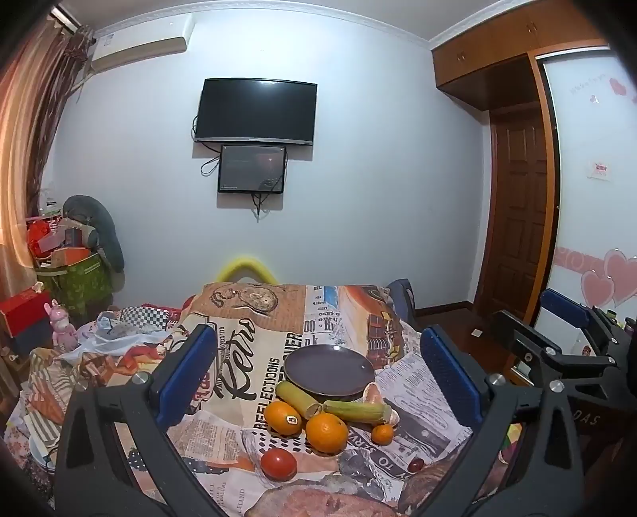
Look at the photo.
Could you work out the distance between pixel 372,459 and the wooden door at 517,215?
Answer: It comes to 215.7 cm.
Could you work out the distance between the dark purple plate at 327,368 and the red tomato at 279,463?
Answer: It comes to 28.6 cm.
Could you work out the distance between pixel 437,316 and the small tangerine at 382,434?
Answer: It comes to 198.8 cm.
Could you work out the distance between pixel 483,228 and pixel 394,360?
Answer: It comes to 203.9 cm.
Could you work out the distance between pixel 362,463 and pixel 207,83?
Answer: It comes to 176.2 cm.
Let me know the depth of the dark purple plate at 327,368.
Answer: Depth: 50.1 cm.
